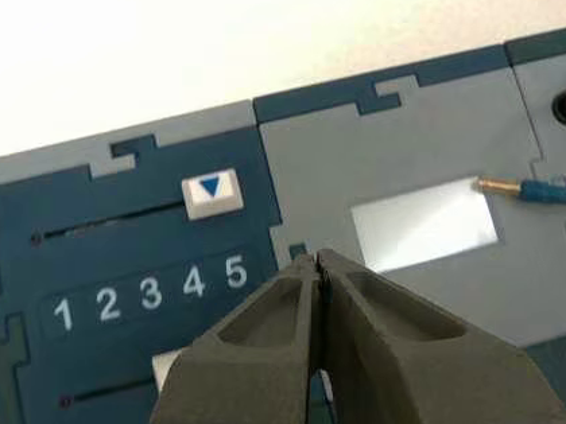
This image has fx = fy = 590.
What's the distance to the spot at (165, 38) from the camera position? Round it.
Close to 30 cm.

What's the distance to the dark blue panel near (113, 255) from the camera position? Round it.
Close to 20 cm.

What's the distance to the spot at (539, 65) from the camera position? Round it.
Close to 22 cm.

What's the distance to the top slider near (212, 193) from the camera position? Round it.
Close to 19 cm.

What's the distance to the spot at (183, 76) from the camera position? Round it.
Close to 30 cm.

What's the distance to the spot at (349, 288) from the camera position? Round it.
Close to 11 cm.

